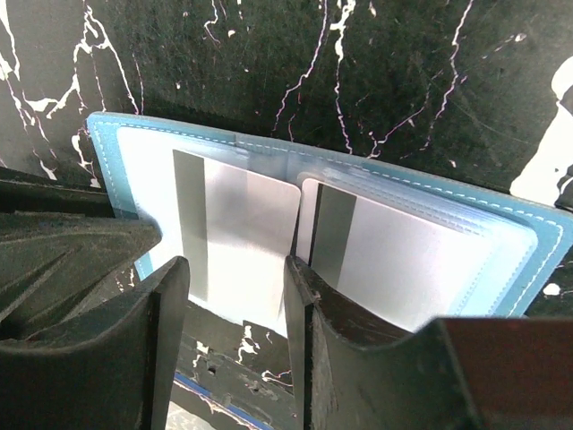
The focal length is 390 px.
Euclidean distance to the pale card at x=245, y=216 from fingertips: 2 centimeters
